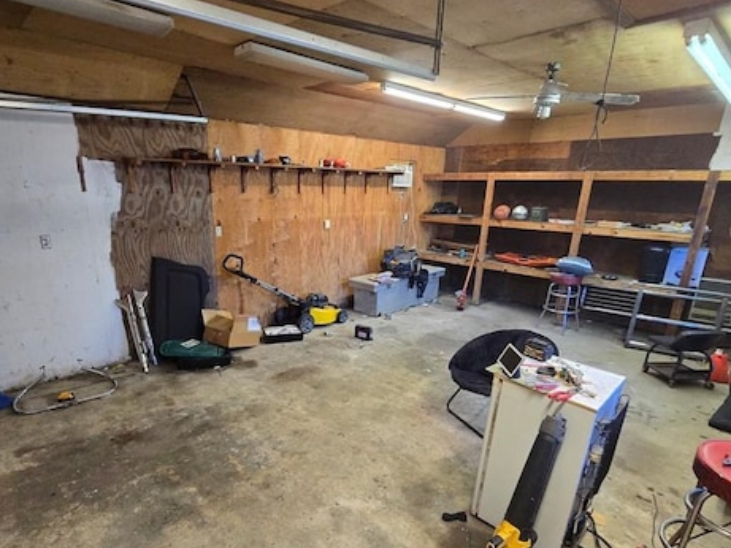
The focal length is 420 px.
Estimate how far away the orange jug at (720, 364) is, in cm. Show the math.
Opposite edges: (720, 349), (719, 384)
Physical size: about 32.1 cm
Size in pixels = sqrt((720 - 719)^2 + (384 - 349)^2) = 35 px
Depth = focal length * physical size / size in pixels = 420 * 32.1 / 35 = 385.2 cm
